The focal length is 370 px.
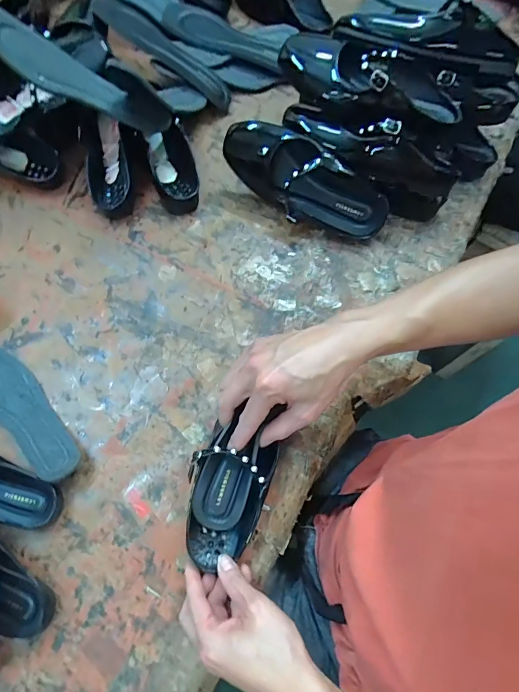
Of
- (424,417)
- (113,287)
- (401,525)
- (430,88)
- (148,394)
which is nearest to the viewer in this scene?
(401,525)

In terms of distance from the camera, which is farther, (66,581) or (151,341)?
(151,341)

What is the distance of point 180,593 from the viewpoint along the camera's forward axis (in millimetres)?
347

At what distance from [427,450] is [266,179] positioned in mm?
419

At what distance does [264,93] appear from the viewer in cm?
67.7

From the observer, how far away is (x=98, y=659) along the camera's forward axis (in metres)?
0.308

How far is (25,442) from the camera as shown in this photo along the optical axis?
1.237 feet

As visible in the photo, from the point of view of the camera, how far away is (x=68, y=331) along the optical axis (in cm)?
46.6

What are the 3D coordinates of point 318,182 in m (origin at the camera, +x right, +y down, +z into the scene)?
(0.065, -0.202, 0.555)

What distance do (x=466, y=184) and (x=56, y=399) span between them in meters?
0.637

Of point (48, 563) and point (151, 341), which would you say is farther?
point (151, 341)

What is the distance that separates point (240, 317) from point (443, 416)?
2.066 feet

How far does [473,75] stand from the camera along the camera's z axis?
0.581m

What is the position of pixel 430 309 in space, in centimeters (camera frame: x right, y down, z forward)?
(14.0, -2.3, 35.9)

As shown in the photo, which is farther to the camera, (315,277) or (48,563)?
(315,277)

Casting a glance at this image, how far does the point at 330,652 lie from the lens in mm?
403

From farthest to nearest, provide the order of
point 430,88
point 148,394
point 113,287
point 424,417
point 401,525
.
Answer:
point 424,417 → point 430,88 → point 113,287 → point 148,394 → point 401,525

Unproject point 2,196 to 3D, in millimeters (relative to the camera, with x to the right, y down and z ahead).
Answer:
(-384, -212, 539)

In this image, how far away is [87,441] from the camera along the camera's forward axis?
0.406 meters

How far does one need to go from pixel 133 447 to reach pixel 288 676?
0.270 metres

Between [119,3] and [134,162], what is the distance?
10.76 inches

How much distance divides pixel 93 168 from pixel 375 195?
0.380 m

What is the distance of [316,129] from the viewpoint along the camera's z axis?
53.2 cm
